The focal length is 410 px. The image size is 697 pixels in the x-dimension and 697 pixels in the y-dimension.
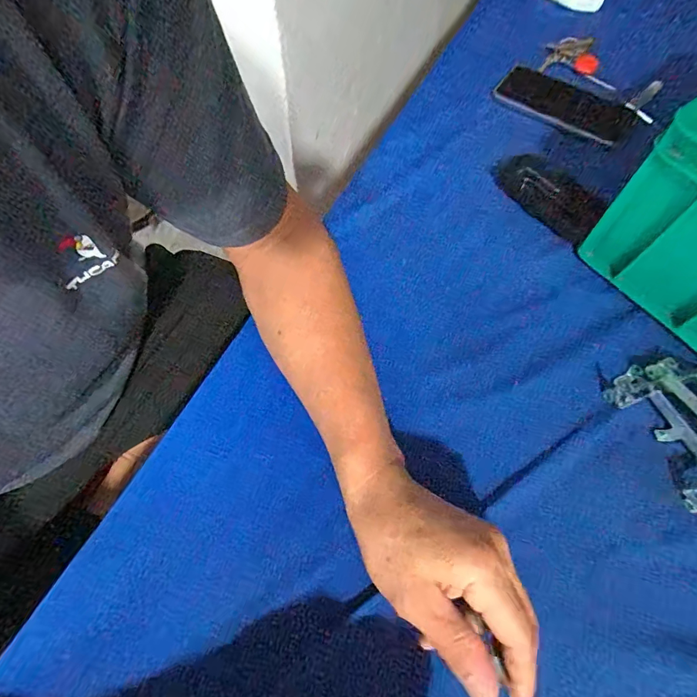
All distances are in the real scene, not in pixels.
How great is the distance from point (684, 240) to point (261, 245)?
13.00 inches

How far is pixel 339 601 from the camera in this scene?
11.48 inches

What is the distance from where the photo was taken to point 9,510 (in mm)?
401

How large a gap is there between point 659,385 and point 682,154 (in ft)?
0.571

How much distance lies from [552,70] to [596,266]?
340 mm

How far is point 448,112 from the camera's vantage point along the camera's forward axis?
1.917 ft

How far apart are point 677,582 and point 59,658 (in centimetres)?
43.7

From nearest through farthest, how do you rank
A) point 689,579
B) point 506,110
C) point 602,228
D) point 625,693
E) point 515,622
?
1. point 515,622
2. point 625,693
3. point 689,579
4. point 602,228
5. point 506,110

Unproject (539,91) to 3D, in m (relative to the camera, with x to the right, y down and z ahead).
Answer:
(0.268, -0.359, 0.575)

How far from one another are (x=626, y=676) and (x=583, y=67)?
66.2 centimetres

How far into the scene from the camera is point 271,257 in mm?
304

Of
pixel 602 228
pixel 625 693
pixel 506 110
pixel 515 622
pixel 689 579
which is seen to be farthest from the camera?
pixel 506 110

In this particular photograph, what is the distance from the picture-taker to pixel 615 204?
0.354m

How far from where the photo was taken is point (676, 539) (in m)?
0.313

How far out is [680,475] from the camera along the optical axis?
32.8 centimetres

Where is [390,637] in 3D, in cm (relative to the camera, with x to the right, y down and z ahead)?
(2.8, 19.5, 27.7)

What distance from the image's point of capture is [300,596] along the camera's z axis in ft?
0.974

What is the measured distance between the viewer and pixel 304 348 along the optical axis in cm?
30.8

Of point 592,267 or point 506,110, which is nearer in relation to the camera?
point 592,267

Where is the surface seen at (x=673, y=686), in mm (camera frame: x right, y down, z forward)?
(215, 224, 272)

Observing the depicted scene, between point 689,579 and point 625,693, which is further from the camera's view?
point 689,579

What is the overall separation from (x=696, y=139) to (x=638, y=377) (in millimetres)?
181

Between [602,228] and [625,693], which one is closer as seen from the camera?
[625,693]
